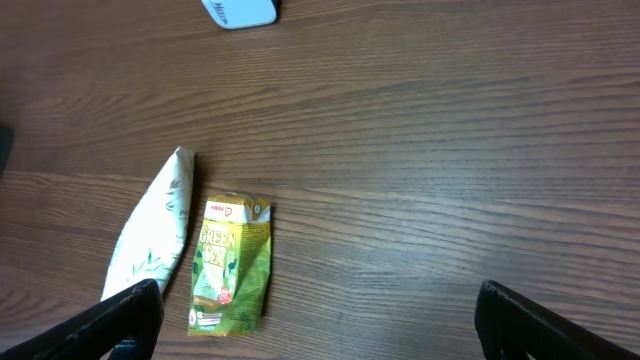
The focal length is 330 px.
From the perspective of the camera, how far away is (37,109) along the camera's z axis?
520 millimetres

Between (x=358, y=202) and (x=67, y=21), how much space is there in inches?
24.08

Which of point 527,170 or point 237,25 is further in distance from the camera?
point 237,25

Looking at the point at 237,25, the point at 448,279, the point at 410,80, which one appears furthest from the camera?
the point at 237,25

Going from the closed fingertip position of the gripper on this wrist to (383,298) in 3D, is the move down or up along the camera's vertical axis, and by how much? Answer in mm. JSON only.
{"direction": "down", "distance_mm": 73}

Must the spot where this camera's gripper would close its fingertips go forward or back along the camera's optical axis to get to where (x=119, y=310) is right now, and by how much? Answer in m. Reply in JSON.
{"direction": "back", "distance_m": 0.019}

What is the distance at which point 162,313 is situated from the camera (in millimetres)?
98

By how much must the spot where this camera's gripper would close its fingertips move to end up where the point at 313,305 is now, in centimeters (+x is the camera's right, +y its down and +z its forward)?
(-0.3, 8.5, 21.2)

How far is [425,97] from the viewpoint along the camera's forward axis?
0.329 metres

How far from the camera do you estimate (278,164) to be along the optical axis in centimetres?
35.9

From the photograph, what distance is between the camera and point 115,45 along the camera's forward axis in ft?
1.652

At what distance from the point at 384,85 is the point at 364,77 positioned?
2.5cm

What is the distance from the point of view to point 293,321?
1.012ft

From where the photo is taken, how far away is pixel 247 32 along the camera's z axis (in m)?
0.427

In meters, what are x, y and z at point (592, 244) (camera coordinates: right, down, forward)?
(0.219, 0.052, 0.255)

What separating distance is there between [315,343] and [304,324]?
0.019m

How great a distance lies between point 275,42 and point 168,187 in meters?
0.219

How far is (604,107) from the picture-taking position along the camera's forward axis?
0.278m

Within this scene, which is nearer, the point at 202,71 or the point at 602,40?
the point at 602,40

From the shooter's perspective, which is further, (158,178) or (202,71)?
(202,71)

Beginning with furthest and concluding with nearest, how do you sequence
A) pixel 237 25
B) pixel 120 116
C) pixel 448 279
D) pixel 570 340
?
pixel 120 116, pixel 237 25, pixel 448 279, pixel 570 340

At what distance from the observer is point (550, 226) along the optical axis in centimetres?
26.6

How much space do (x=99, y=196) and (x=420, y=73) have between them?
0.429 metres

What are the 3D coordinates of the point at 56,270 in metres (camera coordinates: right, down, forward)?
(-0.339, 0.120, 0.418)

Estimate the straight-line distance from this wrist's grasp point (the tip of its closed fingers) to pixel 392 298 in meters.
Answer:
0.217

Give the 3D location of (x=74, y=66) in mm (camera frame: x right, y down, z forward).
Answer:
(-393, -182, 521)

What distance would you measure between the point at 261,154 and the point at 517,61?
0.277m
